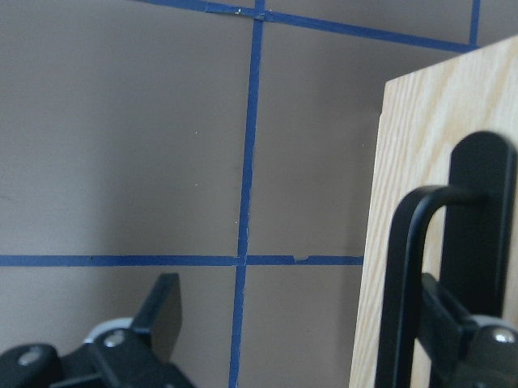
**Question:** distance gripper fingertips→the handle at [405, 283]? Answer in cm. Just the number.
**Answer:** 4.6

